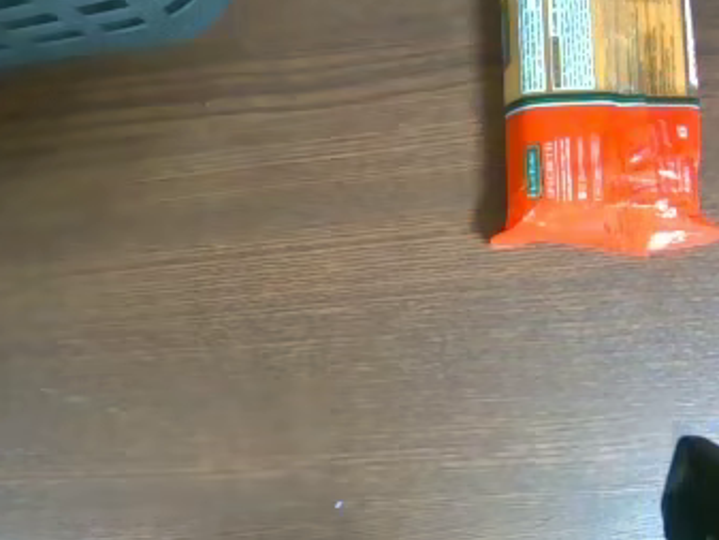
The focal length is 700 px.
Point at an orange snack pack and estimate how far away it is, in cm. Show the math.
Position in the image: (602, 107)
Edge pixels: (504, 43), (692, 45)
Size in pixels = sqrt((692 - 504)^2 + (45 - 43)^2) = 188 px
Physical size: about 8.5 cm
Depth = focal length * physical size / size in pixels = 700 * 8.5 / 188 = 31.6 cm
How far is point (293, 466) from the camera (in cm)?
33.3
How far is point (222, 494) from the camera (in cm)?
33.6
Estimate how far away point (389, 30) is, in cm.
36.0
